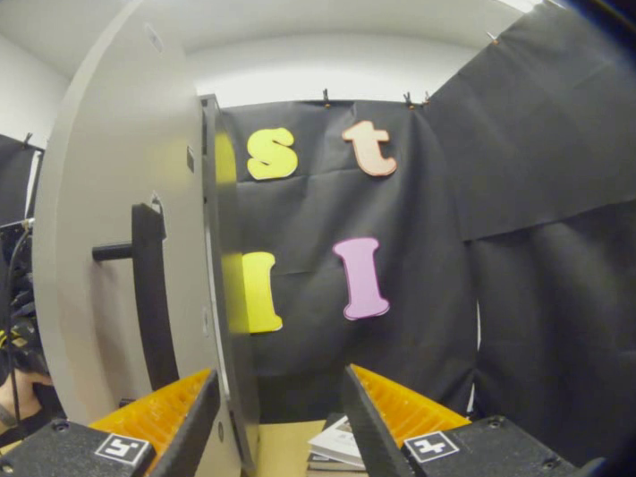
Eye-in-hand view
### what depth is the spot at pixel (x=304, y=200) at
Looks like 118.0 cm.

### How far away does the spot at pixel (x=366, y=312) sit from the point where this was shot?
Roughly 109.1 cm.

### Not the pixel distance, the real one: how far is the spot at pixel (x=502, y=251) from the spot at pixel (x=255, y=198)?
I'd say 106.8 cm.

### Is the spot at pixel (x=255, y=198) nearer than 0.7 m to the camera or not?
no

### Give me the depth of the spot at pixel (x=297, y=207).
Maybe 116.4 cm.

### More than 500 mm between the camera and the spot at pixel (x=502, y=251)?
yes

